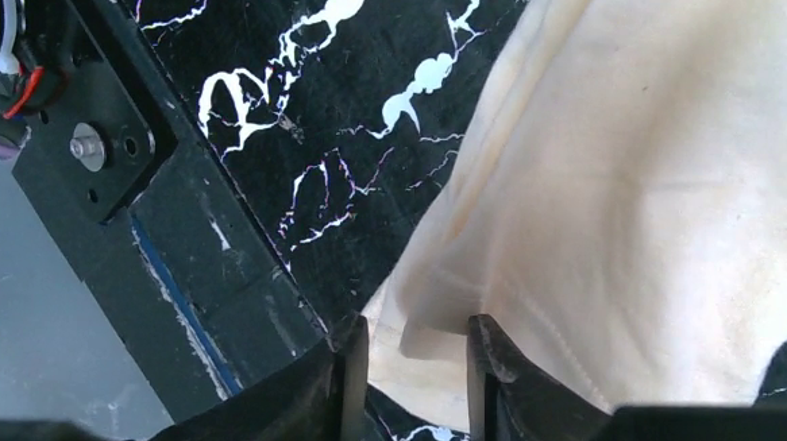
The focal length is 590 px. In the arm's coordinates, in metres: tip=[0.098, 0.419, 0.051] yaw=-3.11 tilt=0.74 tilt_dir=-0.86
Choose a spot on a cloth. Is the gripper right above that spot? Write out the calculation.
Cloth: at (744, 99)
Going straight down, the gripper lands at: (445, 304)
Gap right in the image: about 0.067 m
Gap up in the image: about 0.057 m
Image right, in the arm's axes = (cos(yaw), sin(yaw)) = (cos(-3.11), sin(-3.11)) = (-1.000, -0.032)
Image up, in the arm's axes = (-sin(yaw), cos(yaw)) = (0.032, -1.000)
Move = gap right * image right + gap up * image up = 0.067 * (-1.000, -0.032) + 0.057 * (0.032, -1.000) = (-0.065, -0.059) m
Goal = tip + move = (0.098, 0.419) + (-0.065, -0.059) = (0.033, 0.360) m
Length of the move = sqrt((-0.065)^2 + (-0.059)^2) = 0.088 m
Lined up (within 0.02 m)? 0.088 >= 0.02, so no
